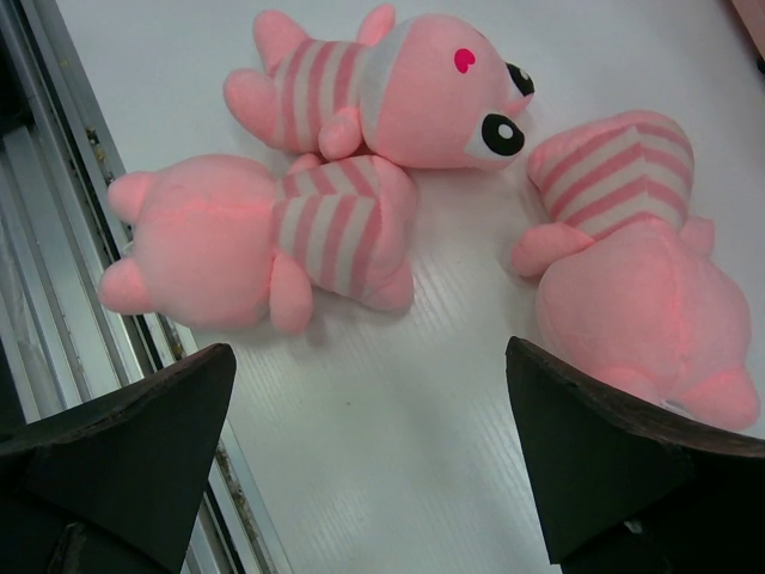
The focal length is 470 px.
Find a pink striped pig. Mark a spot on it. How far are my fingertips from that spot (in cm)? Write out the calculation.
Where the fingertips would meet: pixel (368, 351), depth ≈ 14.9 cm
Pink striped pig: pixel (423, 92), depth ≈ 27.2 cm
Forward = object depth − fingertip depth = 27.2 − 14.9 = 12.3 cm
Right of the fingertips ≈ 2.8 cm
Down from the fingertips ≈ -13.4 cm
Distance = √(forward² + right² + down²) = √(12.3² + 2.8² + (-13.4)²) = 18.4 cm
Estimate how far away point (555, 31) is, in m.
0.369
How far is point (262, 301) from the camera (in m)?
0.286
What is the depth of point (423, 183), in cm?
34.6
